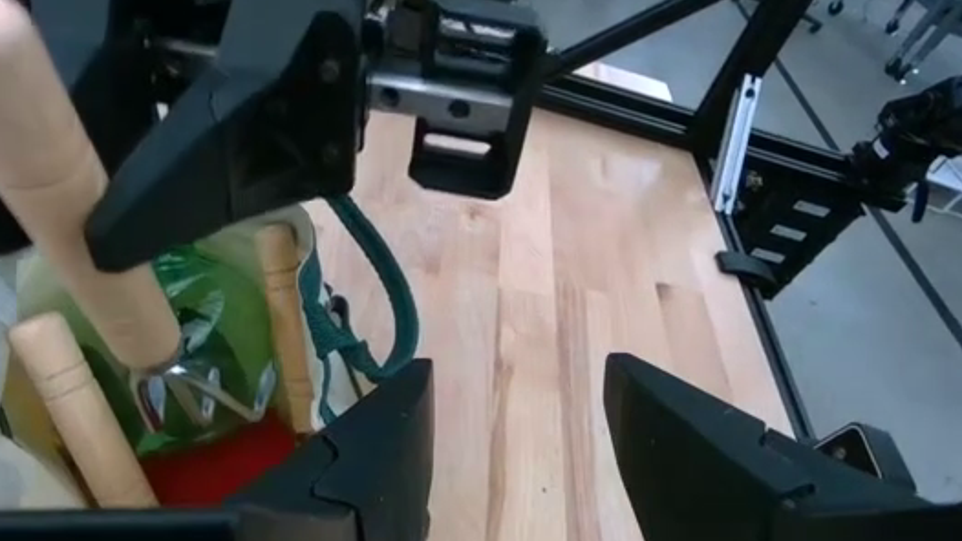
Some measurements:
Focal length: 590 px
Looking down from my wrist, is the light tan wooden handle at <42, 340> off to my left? yes
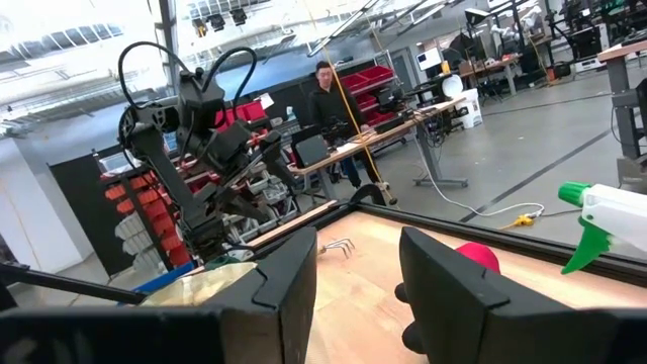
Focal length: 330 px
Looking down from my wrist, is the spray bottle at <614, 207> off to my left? no
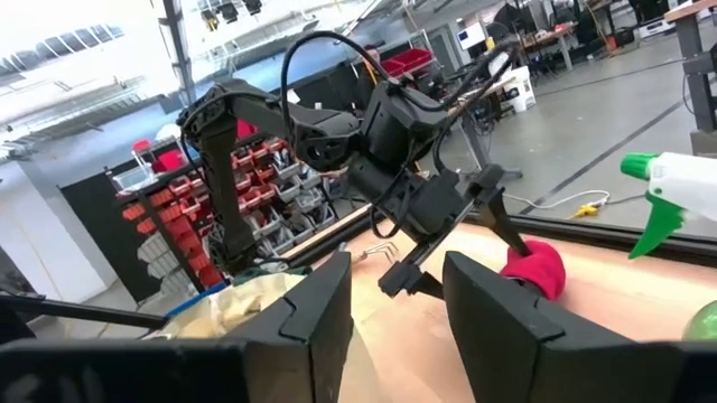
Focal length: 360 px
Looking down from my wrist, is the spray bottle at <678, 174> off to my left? no
